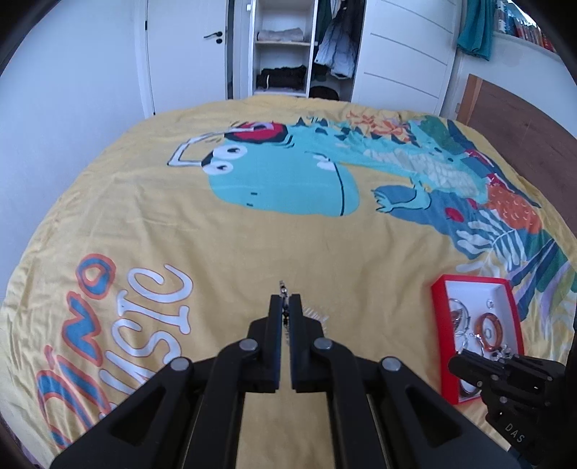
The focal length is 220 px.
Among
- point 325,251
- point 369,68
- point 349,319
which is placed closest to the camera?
point 349,319

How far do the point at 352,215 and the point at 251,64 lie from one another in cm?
123.8

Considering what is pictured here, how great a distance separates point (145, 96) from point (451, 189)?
8.004 feet

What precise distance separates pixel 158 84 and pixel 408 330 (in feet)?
7.84

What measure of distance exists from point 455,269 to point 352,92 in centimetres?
132.7

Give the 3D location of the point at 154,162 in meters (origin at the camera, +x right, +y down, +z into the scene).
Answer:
(-0.358, -0.219, 0.498)

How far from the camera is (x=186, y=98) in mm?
1520

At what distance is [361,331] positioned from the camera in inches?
10.32

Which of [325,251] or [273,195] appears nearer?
[325,251]

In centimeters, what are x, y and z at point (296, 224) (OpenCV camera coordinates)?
(1.8, -3.2, 37.2)

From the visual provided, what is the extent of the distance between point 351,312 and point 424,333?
12.1 centimetres

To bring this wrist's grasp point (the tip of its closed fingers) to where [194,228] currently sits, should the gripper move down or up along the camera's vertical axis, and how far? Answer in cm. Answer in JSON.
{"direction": "up", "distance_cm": 5.9}

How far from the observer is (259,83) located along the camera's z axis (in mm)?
1249

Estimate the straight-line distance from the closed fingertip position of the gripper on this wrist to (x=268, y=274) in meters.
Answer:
0.18

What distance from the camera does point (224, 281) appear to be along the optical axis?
29.8cm

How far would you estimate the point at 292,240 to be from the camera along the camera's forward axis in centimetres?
34.9

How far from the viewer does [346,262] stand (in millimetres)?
328

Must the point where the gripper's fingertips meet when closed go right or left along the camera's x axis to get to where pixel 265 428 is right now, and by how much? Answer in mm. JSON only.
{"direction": "left", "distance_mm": 21}

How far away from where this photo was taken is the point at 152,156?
0.52 meters

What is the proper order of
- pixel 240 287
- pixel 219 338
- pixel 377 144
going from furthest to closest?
pixel 377 144
pixel 240 287
pixel 219 338

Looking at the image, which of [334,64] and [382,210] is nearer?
[382,210]

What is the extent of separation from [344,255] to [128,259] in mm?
350

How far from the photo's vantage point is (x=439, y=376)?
0.21 m

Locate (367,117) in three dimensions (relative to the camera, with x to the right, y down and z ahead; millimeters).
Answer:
(375, -578, 848)

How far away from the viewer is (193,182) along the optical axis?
1.430 feet

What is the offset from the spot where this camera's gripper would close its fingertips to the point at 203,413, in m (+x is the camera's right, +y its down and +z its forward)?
(-0.020, 0.008, -0.090)
